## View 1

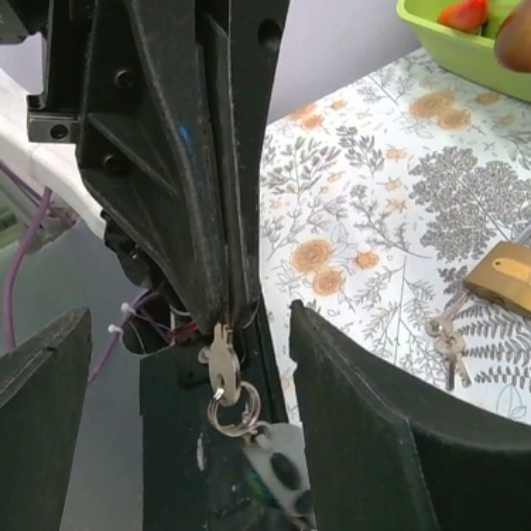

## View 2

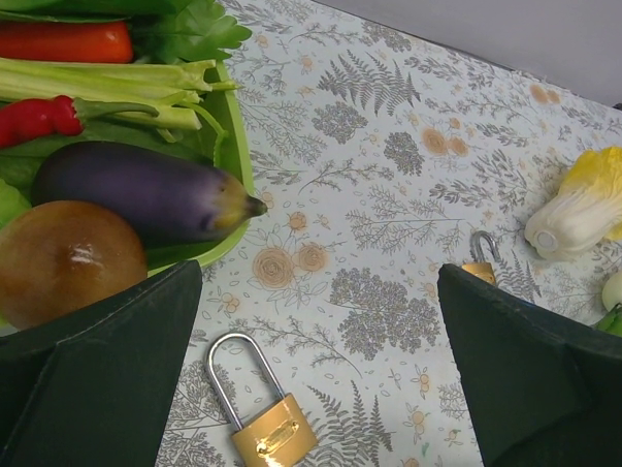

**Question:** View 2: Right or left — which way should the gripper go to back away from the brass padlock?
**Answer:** left

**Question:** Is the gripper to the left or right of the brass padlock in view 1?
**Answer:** left

